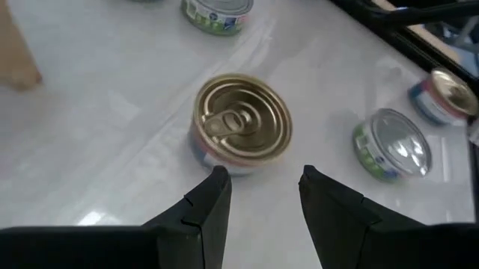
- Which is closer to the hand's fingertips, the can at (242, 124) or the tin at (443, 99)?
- the can
